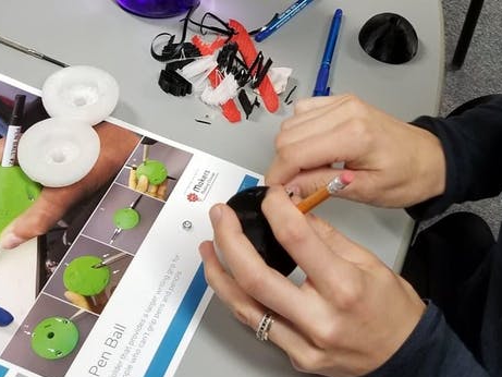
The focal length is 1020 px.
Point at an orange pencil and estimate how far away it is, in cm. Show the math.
Position in the image: (326, 192)
Opposite edges: (300, 209), (353, 173)
Apparent span = sqrt((353 - 300)^2 + (209 - 173)^2) = 64 px
True span ≈ 3.5 cm
Depth = focal length * true span / apparent span = 1020 * 3.5 / 64 = 55.8 cm
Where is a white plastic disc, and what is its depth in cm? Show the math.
Position in the image: (58, 151)
Opposite edges: (17, 159), (98, 143)
Apparent span = sqrt((98 - 17)^2 + (159 - 143)^2) = 83 px
True span ≈ 4.9 cm
Depth = focal length * true span / apparent span = 1020 * 4.9 / 83 = 60.2 cm
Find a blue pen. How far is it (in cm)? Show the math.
Position in the image: (328, 57)
Opposite edges: (319, 96), (339, 9)
Apparent span = sqrt((339 - 319)^2 + (96 - 9)^2) = 89 px
True span ≈ 5.9 cm
Depth = focal length * true span / apparent span = 1020 * 5.9 / 89 = 67.6 cm
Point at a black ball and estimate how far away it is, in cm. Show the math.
Position in the image: (260, 229)
Opposite edges: (240, 191), (285, 275)
Apparent span = sqrt((285 - 240)^2 + (275 - 191)^2) = 95 px
True span ≈ 5.2 cm
Depth = focal length * true span / apparent span = 1020 * 5.2 / 95 = 55.8 cm
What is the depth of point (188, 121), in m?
0.65
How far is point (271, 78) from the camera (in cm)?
67.6
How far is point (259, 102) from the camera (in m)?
0.67
